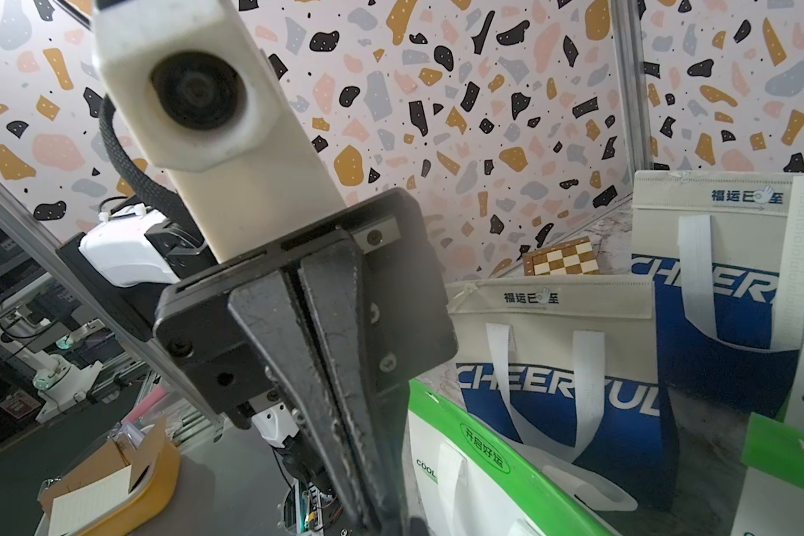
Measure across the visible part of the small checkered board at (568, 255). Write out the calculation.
Actual span: about 12.2 cm
Edges: (525, 256), (596, 255)
Span in the image = sqrt((596 - 525)^2 + (256 - 255)^2) = 71 px
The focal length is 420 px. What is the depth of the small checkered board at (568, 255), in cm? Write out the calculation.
Depth = focal length * actual span / span in the image = 420 * 12.2 / 71 = 72.2 cm
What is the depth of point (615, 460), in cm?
39.4
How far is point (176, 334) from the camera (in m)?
0.136
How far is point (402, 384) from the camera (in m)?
0.164
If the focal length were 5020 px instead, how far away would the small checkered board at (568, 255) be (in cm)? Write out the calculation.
Depth = focal length * actual span / span in the image = 5020 * 12.2 / 71 = 862.6 cm
